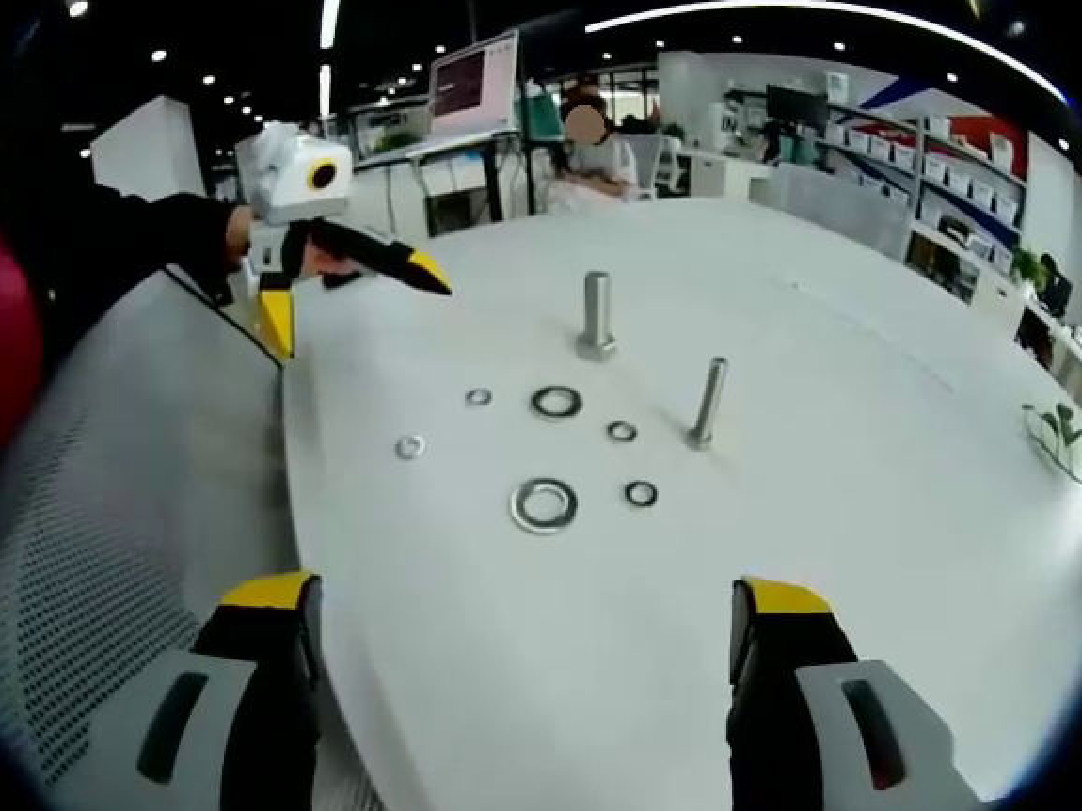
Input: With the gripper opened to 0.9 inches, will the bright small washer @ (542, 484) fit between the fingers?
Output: no
